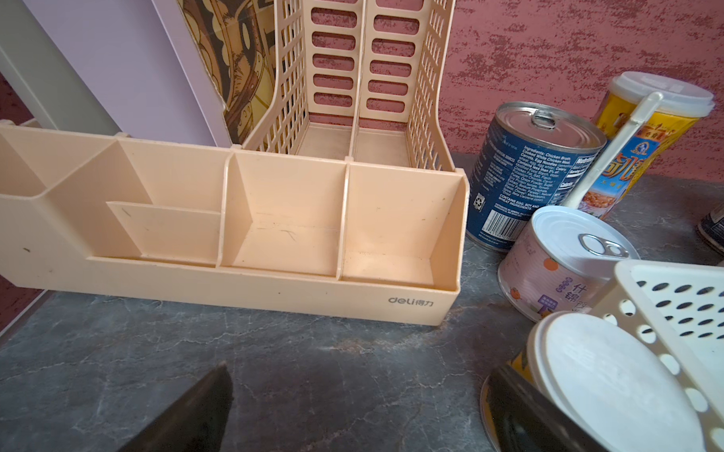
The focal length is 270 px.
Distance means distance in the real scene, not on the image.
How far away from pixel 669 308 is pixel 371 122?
37.4 centimetres

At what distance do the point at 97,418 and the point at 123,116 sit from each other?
7.05 inches

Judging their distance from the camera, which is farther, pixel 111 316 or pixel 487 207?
pixel 487 207

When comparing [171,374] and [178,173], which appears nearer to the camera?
[171,374]

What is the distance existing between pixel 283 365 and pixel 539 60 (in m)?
0.458

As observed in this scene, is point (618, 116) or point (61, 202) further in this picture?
point (618, 116)

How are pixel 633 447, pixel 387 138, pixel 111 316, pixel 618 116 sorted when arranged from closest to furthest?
pixel 633 447 → pixel 111 316 → pixel 618 116 → pixel 387 138

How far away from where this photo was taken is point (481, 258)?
0.890ft

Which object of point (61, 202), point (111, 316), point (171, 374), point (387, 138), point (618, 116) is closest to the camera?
point (61, 202)

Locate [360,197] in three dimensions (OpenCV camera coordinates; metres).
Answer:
(-0.002, -0.020, 0.204)

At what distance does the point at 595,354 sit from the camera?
0.129 m

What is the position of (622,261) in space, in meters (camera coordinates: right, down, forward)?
(0.159, 0.020, 0.164)

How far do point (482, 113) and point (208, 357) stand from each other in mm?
446

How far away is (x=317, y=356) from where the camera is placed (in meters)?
0.189

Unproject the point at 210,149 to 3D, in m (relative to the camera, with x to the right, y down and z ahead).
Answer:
(-0.103, -0.049, 0.182)

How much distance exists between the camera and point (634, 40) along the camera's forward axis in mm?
345

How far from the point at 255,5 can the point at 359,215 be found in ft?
0.720

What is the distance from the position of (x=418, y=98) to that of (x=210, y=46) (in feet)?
0.845

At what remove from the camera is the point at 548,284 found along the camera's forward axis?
0.208 metres

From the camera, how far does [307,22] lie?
0.344 metres

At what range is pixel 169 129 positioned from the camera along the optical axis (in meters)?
0.193

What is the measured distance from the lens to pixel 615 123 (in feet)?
0.749

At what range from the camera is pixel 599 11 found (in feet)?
1.075
